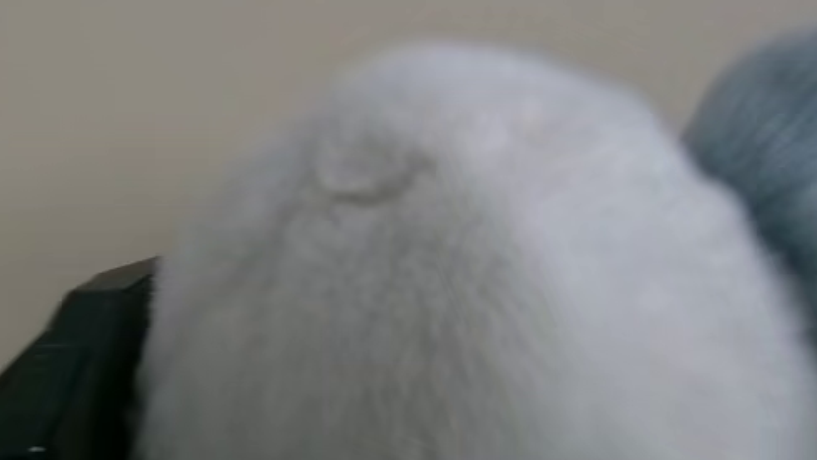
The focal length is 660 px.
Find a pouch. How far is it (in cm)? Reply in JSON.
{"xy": [463, 328], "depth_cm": 5.8}
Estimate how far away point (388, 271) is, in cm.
6.0
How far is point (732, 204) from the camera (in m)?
0.074
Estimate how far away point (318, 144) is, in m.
0.065
